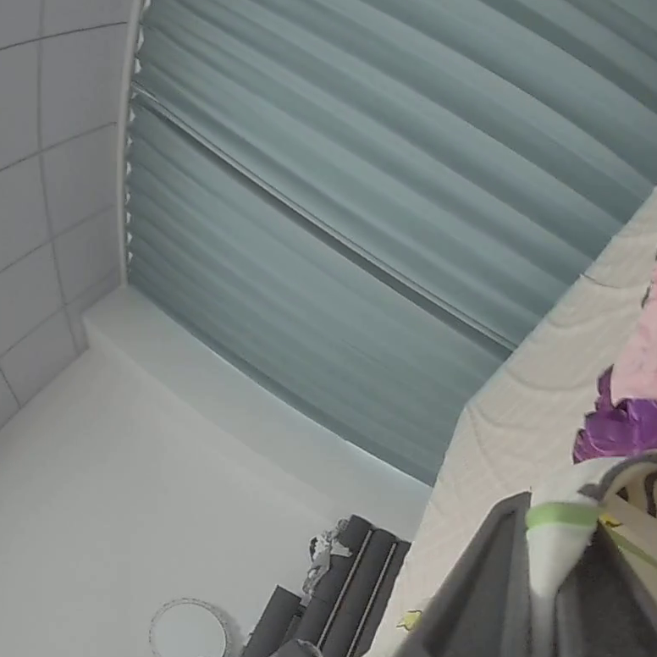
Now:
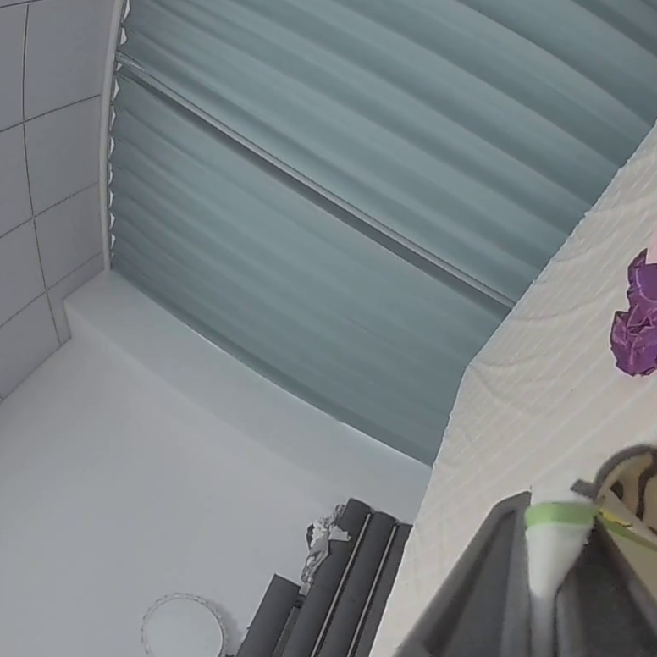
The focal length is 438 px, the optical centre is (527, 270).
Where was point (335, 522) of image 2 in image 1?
[337, 537]
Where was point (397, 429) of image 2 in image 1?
[400, 450]
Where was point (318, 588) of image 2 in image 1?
[318, 600]
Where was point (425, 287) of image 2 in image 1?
[429, 325]
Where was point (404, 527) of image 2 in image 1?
[403, 545]
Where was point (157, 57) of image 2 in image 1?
[171, 90]
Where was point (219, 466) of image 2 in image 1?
[229, 477]
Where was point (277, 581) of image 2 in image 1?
[279, 592]
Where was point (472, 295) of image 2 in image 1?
[474, 336]
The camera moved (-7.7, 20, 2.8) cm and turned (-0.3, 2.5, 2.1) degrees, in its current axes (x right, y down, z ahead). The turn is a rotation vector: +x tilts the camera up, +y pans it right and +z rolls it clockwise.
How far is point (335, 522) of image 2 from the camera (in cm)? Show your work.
Match in image 1: (337, 537)
Lens distortion: too large to triangulate
Estimated depth ≈ 235.1 cm
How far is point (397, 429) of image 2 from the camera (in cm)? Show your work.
Match in image 1: (400, 450)
Lens distortion: too large to triangulate
Estimated depth ≈ 266.5 cm
